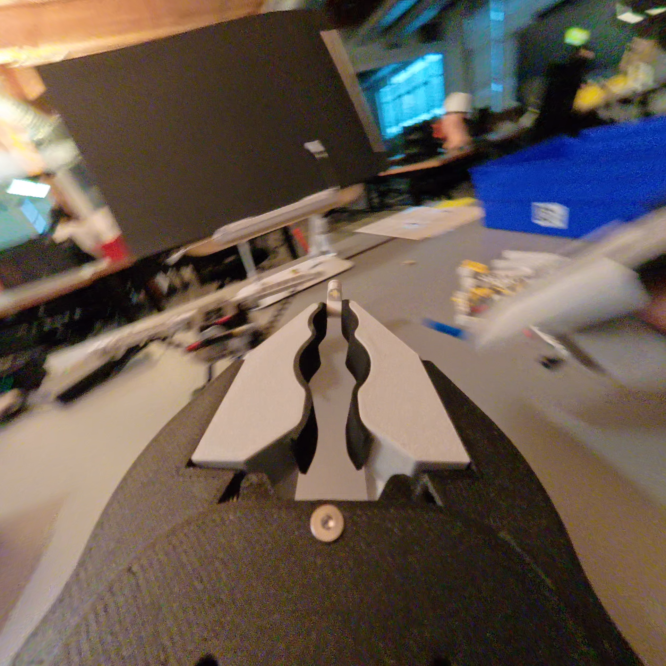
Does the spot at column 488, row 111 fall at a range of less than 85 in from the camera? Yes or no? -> No
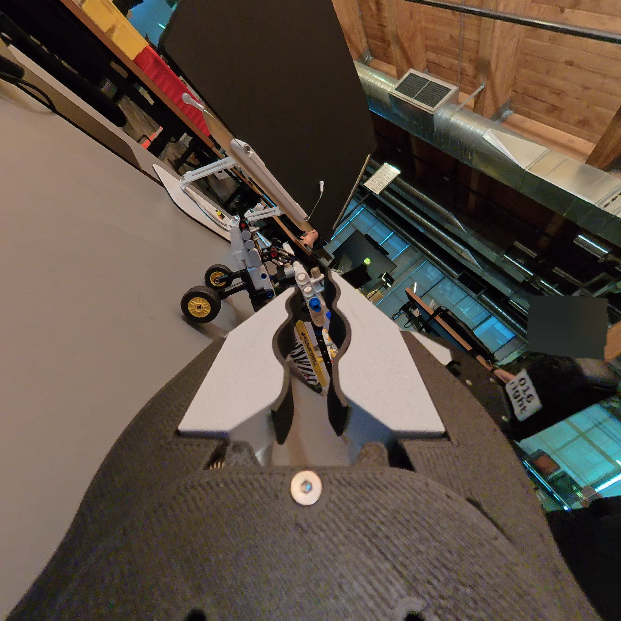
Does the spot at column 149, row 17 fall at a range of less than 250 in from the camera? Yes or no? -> Yes
